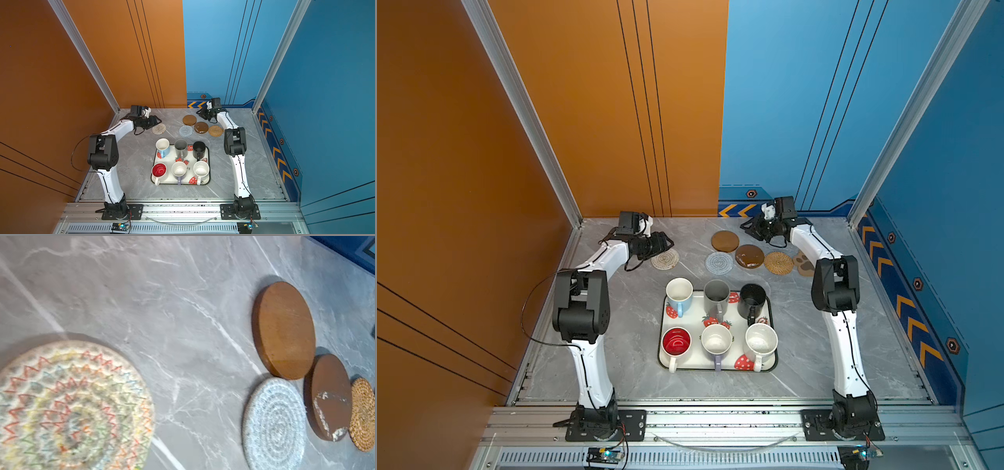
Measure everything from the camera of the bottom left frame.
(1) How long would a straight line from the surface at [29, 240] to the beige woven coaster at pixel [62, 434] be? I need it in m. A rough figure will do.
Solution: 0.12 m.
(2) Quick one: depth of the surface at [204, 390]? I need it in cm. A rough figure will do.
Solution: 23 cm.
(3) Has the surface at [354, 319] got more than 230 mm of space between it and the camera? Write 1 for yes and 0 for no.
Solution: 1
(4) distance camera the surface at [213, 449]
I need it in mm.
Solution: 229 mm.
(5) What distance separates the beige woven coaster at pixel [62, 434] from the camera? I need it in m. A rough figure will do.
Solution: 0.16 m.
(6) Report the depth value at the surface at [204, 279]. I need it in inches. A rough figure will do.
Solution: 10 in.
